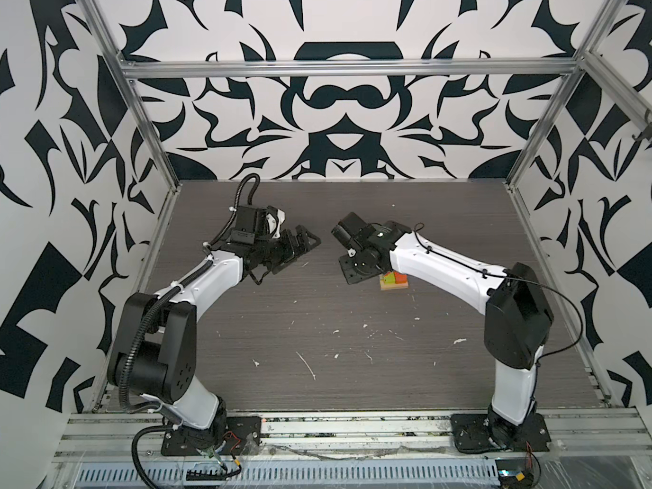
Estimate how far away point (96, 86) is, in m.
0.90
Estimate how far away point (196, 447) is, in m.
0.69
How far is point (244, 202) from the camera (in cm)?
123.6
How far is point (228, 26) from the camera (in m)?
0.89
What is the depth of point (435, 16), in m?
0.87
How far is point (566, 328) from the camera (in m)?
0.92
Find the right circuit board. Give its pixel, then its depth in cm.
(514, 478), 71.3 cm
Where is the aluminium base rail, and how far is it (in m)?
(85, 436), 0.765 m
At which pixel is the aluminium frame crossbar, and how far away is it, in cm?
(227, 65), 96.6 cm
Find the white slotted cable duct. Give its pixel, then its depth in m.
(468, 471), 0.715 m
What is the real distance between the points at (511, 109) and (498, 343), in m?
0.82
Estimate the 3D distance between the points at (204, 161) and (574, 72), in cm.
111.8
